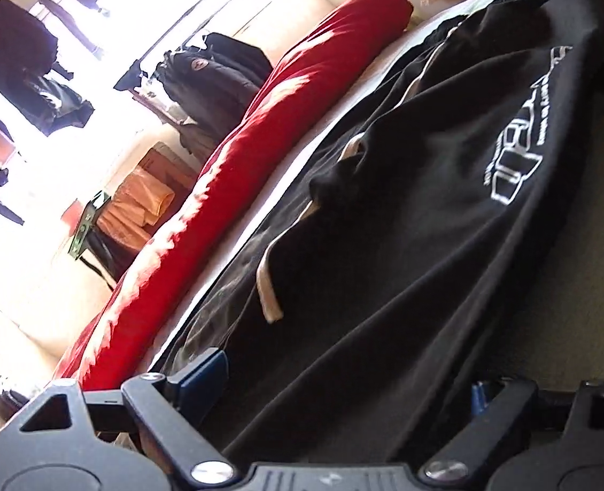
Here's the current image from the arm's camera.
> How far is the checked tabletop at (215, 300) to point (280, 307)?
This photo doesn't show any checked tabletop.
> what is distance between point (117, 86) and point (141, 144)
The distance is about 0.574m.
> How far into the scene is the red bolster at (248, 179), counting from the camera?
Around 0.752m.
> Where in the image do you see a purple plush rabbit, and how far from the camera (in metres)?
I can't find the purple plush rabbit in this picture.
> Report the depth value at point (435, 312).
Roughly 0.161m.
